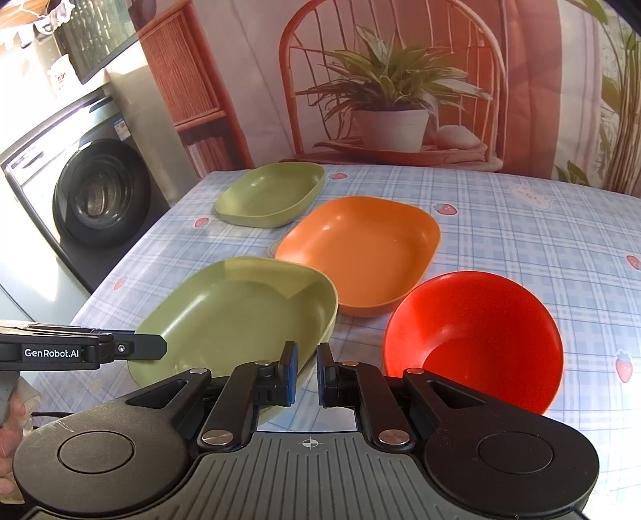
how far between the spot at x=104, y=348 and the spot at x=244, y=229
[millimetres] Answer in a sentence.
Going straight from the spot at x=104, y=348 to the spot at x=244, y=229 covers 286 millimeters.
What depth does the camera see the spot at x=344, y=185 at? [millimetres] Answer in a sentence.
The scene depth at the spot at x=344, y=185 is 435 millimeters.
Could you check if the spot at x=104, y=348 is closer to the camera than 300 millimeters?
Yes
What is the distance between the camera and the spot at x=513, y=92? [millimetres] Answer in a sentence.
The spot at x=513, y=92 lies at roughly 352 millimeters from the camera.
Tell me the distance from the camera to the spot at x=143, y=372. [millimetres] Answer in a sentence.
The picture puts the spot at x=143, y=372 at a depth of 188 millimeters.
